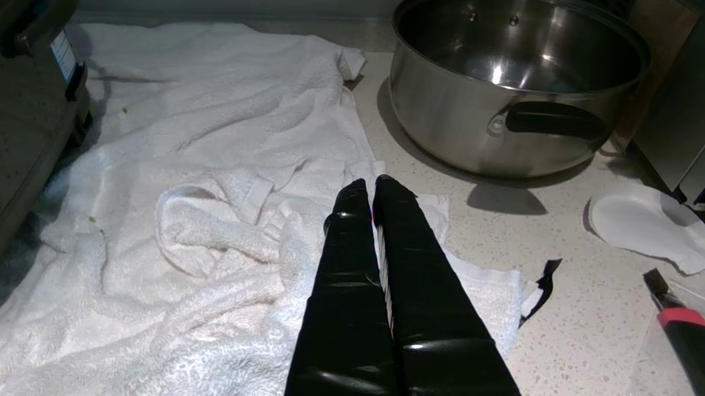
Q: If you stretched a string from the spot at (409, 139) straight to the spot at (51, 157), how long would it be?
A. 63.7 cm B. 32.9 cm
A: B. 32.9 cm
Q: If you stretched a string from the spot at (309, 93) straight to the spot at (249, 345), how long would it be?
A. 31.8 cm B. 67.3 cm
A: A. 31.8 cm
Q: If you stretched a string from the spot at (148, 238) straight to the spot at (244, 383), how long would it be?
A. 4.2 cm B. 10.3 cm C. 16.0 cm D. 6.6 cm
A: C. 16.0 cm
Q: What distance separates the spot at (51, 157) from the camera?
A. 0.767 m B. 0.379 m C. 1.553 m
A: B. 0.379 m
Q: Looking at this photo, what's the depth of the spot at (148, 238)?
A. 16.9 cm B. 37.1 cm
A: B. 37.1 cm
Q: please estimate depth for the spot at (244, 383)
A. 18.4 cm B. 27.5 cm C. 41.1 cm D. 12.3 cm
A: B. 27.5 cm
